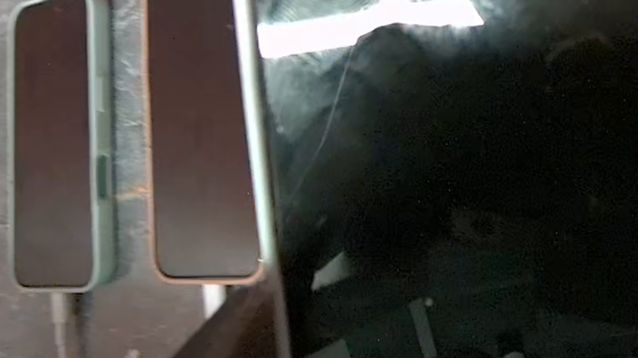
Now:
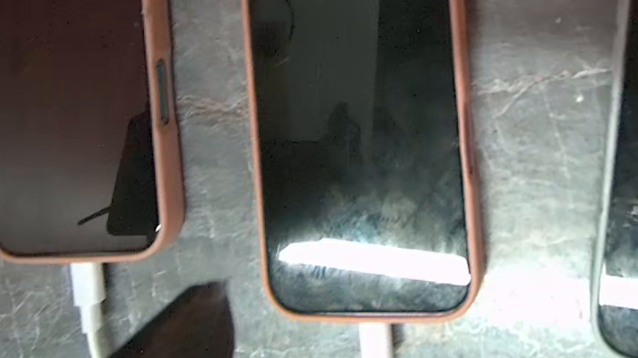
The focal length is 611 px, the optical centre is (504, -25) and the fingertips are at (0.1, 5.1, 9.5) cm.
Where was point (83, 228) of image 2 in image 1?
[214, 257]
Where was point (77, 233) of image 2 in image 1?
[210, 261]
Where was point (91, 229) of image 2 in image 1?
[219, 258]
